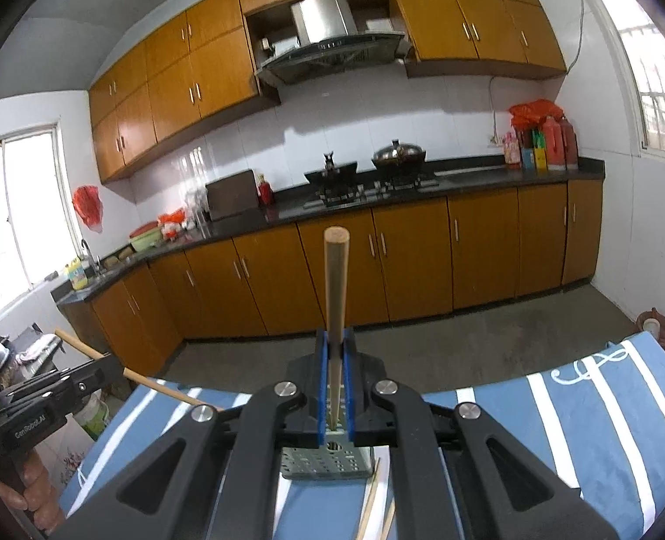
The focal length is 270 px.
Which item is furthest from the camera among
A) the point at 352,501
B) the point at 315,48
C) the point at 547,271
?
the point at 547,271

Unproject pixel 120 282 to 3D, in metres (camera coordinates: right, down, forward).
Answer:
(-1.314, 0.073, 1.279)

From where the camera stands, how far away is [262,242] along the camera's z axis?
4.533 ft

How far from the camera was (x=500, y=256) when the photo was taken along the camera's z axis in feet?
4.130

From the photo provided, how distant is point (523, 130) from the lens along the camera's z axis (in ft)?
4.273

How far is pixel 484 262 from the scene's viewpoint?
128.7 cm

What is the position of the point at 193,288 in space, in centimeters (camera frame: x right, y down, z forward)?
(-88.9, 11.9, 156.2)

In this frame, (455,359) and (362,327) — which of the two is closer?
(455,359)

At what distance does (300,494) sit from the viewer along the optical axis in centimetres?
26.4

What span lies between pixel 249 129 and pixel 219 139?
0.258 metres

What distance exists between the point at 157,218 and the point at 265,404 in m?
2.553

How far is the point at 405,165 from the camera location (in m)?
1.344

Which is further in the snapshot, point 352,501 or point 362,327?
point 362,327

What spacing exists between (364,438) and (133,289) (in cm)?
184.0

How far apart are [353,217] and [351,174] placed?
0.321m

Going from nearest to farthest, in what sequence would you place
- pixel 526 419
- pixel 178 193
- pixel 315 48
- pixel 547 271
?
pixel 526 419
pixel 315 48
pixel 547 271
pixel 178 193

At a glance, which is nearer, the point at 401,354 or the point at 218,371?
the point at 401,354

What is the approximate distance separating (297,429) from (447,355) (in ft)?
4.391

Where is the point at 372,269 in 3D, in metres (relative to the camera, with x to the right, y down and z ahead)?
(0.207, -0.004, 1.379)

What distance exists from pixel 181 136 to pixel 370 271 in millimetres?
1556

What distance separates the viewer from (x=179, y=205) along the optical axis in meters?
1.952

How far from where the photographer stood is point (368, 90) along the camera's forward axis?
57.89 inches

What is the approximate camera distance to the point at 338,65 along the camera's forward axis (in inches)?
51.25
